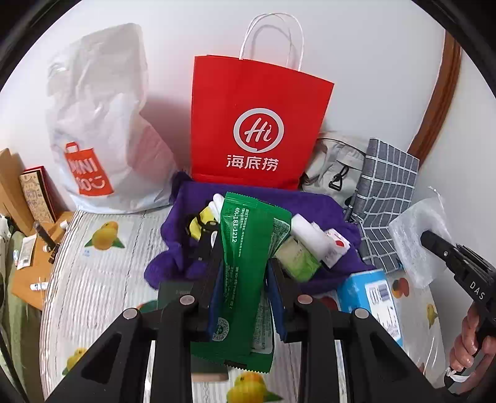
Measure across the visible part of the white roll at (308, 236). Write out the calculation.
Real size ~ 3.4 cm
Edges: (302, 243), (317, 229)
Size in pixels = sqrt((317 - 302)**2 + (243 - 229)**2) = 21 px
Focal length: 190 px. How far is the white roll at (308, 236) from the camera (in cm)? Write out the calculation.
Distance = focal length * real size / size in pixels = 190 * 3.4 / 21 = 30.8 cm
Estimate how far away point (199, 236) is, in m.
0.286
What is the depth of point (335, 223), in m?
0.361
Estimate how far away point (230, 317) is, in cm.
9.6
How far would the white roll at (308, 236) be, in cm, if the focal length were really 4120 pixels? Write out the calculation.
Distance = focal length * real size / size in pixels = 4120 * 3.4 / 21 = 667.0 cm
